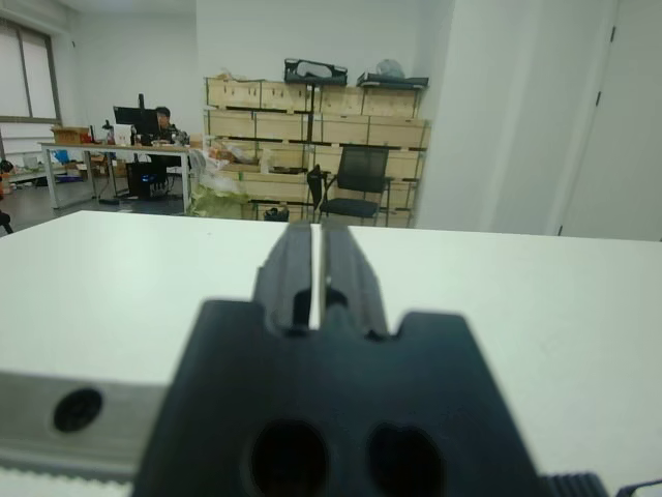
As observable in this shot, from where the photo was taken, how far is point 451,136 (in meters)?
2.729

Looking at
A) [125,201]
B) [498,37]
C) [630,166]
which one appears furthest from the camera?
[125,201]

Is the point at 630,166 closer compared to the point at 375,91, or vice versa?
the point at 630,166

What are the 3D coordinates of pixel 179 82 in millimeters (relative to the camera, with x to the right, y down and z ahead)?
(-1745, -2194, 3990)

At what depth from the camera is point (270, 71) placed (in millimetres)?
3304

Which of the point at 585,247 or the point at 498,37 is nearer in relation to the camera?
the point at 585,247

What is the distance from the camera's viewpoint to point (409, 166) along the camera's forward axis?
3.129m

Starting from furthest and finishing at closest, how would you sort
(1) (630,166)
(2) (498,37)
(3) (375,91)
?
(3) (375,91) > (2) (498,37) > (1) (630,166)

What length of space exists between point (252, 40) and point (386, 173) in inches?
78.08

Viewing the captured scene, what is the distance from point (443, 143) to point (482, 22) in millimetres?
927

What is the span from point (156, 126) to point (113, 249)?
379.2 cm

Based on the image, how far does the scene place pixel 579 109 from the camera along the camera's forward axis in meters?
2.375

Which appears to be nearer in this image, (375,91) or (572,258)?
(572,258)

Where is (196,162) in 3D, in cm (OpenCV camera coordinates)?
(-111.1, -83.6, 290.8)

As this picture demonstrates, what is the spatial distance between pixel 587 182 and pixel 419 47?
197.3 centimetres

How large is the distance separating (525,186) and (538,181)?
3.87 inches

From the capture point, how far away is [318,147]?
122.72 inches

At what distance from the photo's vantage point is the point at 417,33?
119.65 inches

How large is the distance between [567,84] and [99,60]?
5.302 meters

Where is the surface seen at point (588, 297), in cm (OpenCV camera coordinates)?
(33.7, 5.9, 36.9)

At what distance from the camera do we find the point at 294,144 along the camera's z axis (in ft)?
10.800

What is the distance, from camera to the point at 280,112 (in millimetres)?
3210

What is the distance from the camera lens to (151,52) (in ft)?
12.786
